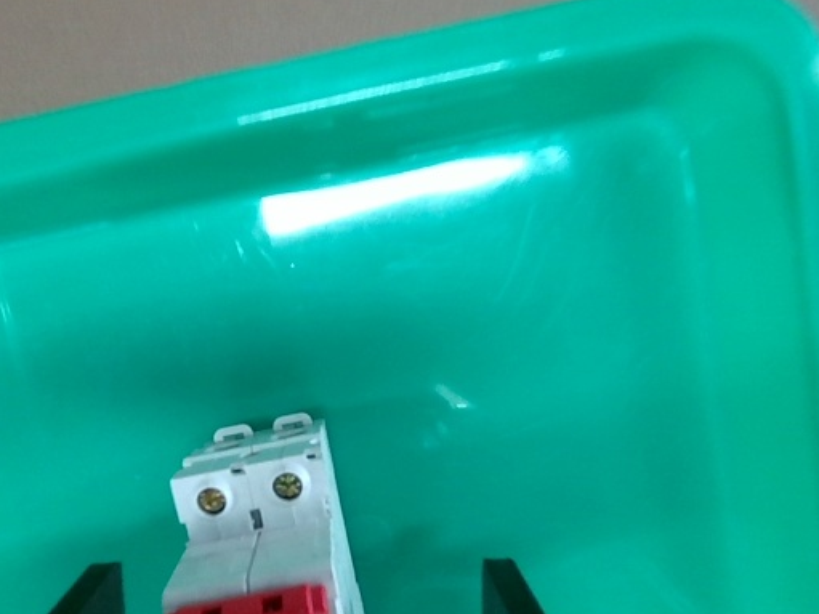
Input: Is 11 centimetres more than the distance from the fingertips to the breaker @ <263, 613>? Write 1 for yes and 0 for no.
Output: 1
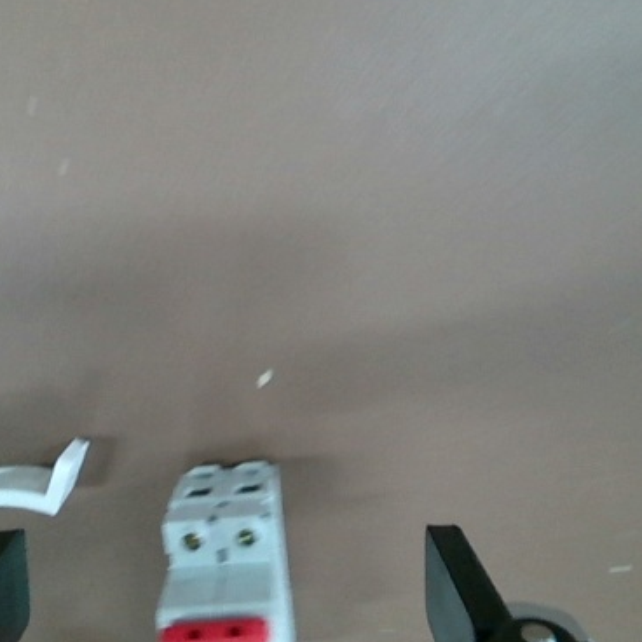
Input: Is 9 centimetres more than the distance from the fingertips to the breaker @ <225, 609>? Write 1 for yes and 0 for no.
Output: 1
